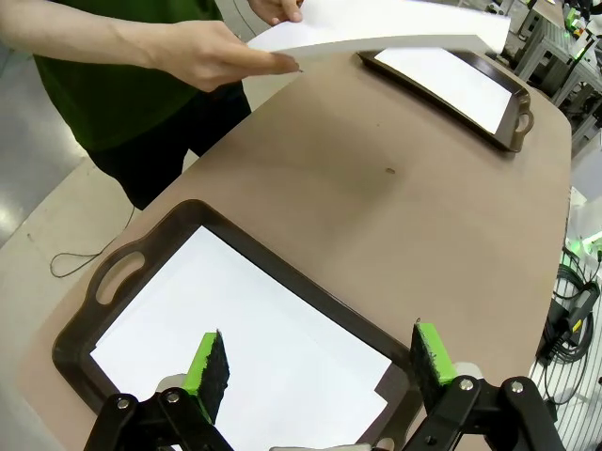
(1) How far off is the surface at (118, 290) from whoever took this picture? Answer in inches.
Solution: Somewhere near 15.0 in.
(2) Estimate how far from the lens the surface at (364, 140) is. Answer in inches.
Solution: 21.3 in, roughly.
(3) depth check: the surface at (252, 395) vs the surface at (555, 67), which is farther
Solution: The surface at (555, 67) is the more distant one.
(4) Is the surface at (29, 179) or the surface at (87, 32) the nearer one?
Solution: Going with the surface at (87, 32).
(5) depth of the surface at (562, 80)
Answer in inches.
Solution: It's roughly 60.6 in from the lens.
